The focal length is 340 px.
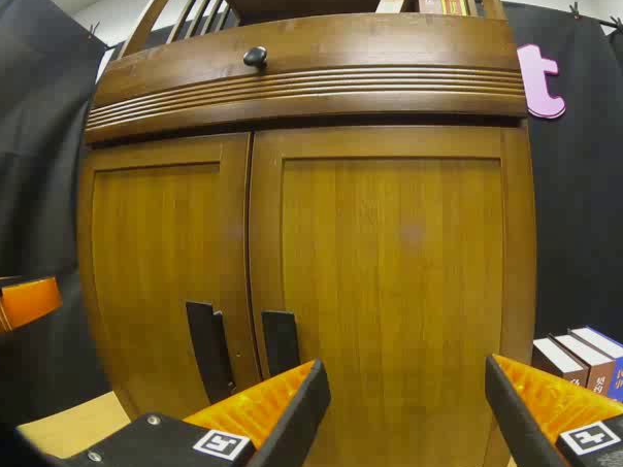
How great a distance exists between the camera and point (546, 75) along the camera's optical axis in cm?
71.0

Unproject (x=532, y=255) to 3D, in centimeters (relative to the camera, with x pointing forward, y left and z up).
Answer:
(25.6, -20.2, -2.7)

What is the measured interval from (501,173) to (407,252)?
0.406ft

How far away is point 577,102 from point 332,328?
1.014 meters

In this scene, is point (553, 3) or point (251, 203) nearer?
point (251, 203)

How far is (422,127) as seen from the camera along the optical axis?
11.43 inches

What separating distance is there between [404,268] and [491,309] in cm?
9.7

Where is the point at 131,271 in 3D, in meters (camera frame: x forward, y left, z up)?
(0.389, 0.242, -0.060)

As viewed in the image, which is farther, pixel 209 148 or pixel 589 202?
pixel 589 202

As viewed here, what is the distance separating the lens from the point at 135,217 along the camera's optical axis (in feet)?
1.260

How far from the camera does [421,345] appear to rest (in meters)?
0.294

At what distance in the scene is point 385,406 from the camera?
1.003ft

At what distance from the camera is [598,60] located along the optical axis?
639mm

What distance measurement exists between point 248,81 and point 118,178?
0.744ft

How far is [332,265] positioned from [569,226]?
2.560 feet

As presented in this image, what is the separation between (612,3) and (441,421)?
200.7 centimetres

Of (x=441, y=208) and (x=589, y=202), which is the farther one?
(x=589, y=202)

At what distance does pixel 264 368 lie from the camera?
344mm

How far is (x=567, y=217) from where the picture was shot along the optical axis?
704 mm

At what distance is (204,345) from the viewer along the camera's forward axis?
1.044ft

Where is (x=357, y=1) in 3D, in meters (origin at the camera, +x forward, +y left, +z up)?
(0.683, -0.076, 0.706)
